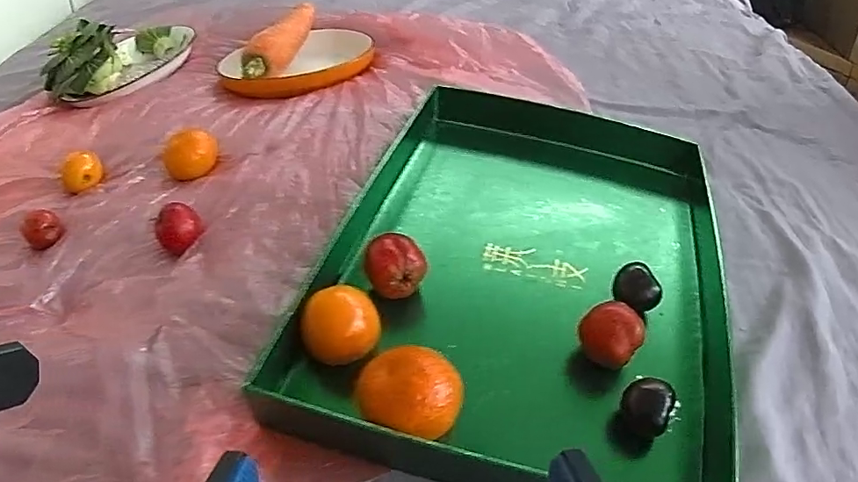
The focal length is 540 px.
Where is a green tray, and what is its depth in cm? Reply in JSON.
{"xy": [523, 202], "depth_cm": 35.4}
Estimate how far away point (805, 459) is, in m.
0.22
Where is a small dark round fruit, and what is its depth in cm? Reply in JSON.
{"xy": [650, 400], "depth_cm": 23.1}
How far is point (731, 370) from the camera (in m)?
0.23
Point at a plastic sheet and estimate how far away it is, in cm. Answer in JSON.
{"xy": [143, 341], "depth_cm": 27.6}
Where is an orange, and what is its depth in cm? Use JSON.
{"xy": [407, 388], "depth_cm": 22.1}
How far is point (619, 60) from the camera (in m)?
0.55
